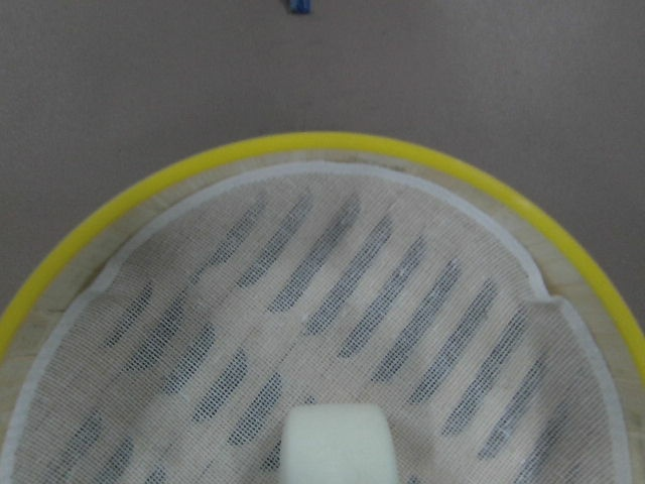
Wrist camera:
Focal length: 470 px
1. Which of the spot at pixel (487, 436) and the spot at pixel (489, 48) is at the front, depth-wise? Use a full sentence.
Looking at the spot at pixel (487, 436) and the spot at pixel (489, 48), the camera sits closer to the spot at pixel (487, 436).
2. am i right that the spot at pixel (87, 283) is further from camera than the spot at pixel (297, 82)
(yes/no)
no
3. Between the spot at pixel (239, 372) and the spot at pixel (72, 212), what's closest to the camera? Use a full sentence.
The spot at pixel (239, 372) and the spot at pixel (72, 212) differ in depth, and the closer of them is the spot at pixel (239, 372).
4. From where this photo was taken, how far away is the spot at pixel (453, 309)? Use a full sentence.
The distance from the camera to the spot at pixel (453, 309) is 19.8 cm.
